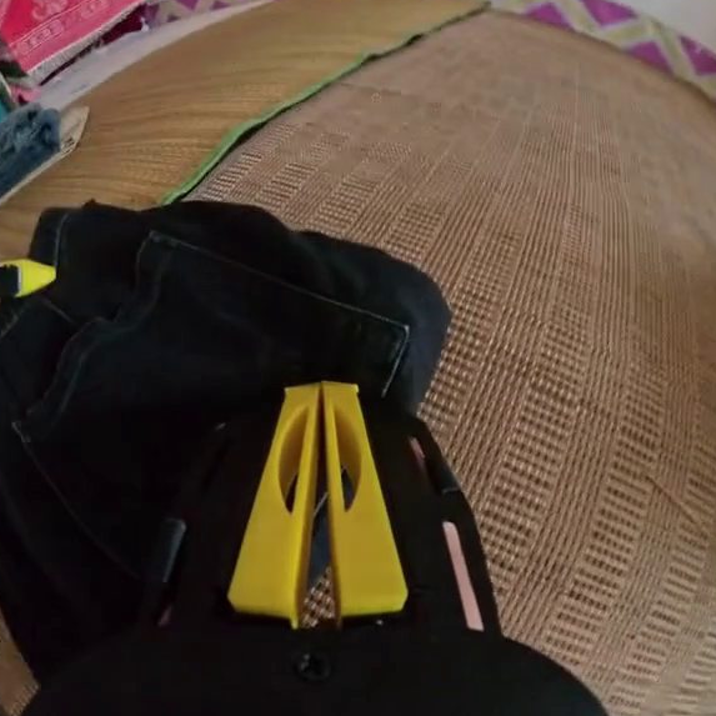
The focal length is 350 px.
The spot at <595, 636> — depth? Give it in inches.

8.3 in.

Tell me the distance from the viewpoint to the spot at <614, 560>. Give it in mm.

239 mm.

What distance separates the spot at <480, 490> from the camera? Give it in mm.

280 mm.

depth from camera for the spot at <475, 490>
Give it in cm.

27.9 cm.

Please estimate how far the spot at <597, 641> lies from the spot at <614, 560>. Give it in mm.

77 mm.

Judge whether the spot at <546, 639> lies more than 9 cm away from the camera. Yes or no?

Yes.

